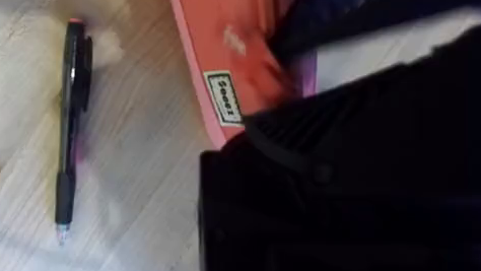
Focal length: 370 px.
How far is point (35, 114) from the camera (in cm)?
23.0
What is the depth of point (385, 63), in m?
0.297
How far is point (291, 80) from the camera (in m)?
0.185
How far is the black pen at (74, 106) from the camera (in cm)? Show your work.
Real size: about 14.4 cm
Edges: (65, 240), (80, 20)
Size in the image = sqrt((80 - 65)^2 + (240 - 20)^2) = 221 px
Distance = focal length * real size / size in the image = 370 * 14.4 / 221 = 24.1 cm
